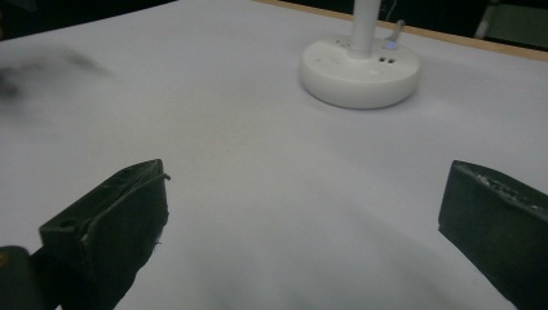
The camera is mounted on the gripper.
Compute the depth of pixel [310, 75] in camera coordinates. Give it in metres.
0.267 m.
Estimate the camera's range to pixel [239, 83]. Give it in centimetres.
30.7 cm.
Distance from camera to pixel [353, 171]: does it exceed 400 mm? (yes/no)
No.
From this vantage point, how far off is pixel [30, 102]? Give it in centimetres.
28.9 cm.
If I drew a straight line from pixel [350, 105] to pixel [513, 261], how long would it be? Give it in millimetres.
202 mm.
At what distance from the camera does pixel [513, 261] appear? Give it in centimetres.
6.5 cm.
